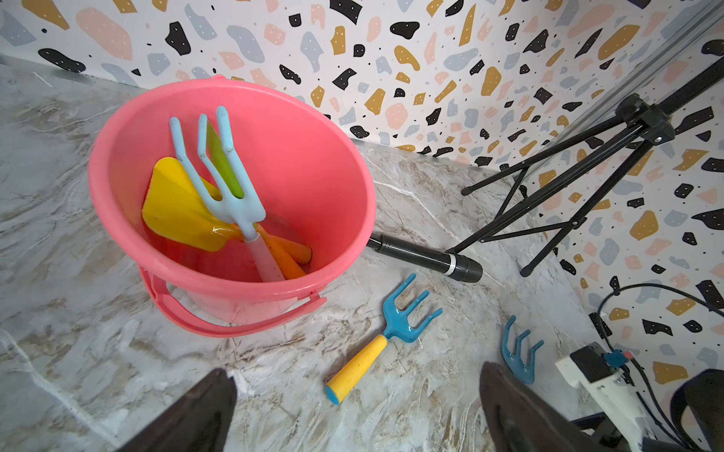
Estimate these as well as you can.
<question>Locate a yellow handle and estimate the distance from the camera (centimetres).</question>
<answer><376, 343>, 34.7 cm</answer>
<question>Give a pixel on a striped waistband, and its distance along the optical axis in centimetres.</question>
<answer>no striped waistband visible</answer>
<question>Point to the yellow shovel, then give the depth in centimetres.</question>
<answer><176, 211>, 23.2 cm</answer>
<question>At which pixel can you see a light-blue rake, and how far away, in centimetres?</question>
<answer><238, 209>, 24.9 cm</answer>
